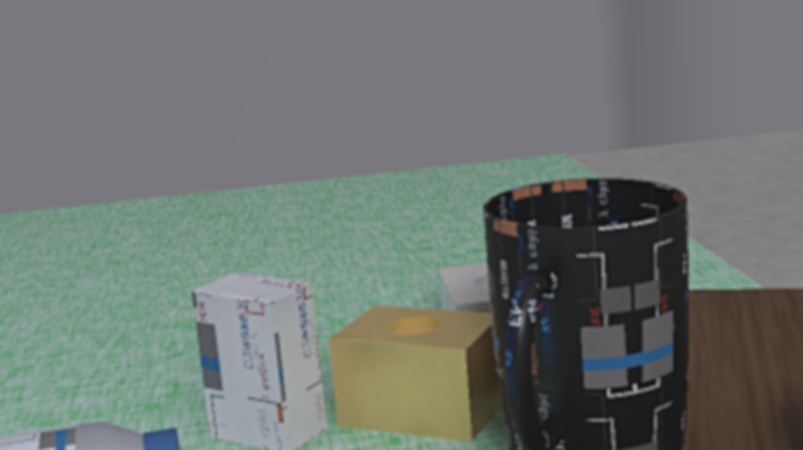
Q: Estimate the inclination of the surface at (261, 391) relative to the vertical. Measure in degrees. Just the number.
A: 0
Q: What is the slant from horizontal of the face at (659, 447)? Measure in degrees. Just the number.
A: 85
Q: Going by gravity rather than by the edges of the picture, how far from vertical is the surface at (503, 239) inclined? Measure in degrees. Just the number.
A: 0
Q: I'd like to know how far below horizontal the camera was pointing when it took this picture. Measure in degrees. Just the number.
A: 15
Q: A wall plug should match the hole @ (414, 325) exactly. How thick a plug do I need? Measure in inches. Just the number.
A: 1
